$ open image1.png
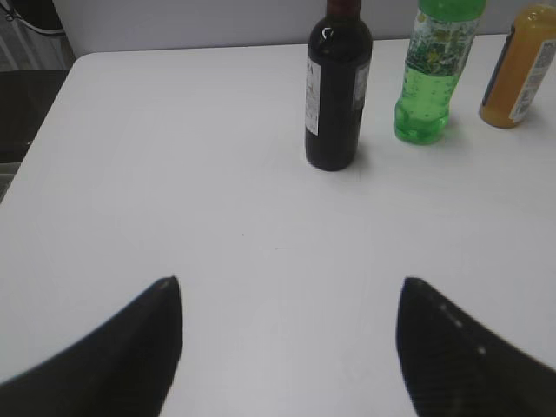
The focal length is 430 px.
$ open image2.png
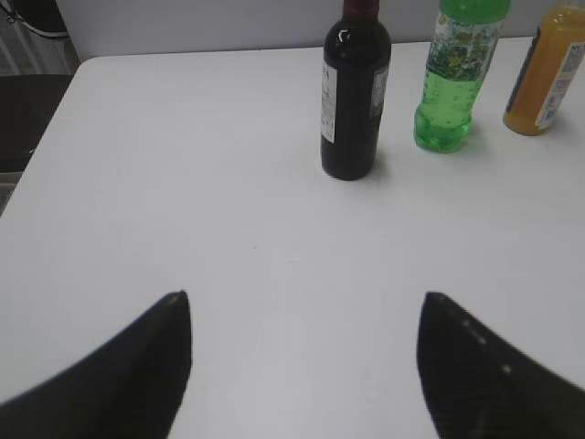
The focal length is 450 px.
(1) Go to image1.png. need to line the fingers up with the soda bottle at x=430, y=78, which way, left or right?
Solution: Right.
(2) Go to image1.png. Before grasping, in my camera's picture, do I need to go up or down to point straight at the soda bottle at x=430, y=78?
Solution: Up.
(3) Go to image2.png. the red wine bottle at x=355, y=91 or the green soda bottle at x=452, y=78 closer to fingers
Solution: The red wine bottle.
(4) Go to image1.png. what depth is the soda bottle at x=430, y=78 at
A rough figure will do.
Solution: 441 millimeters.
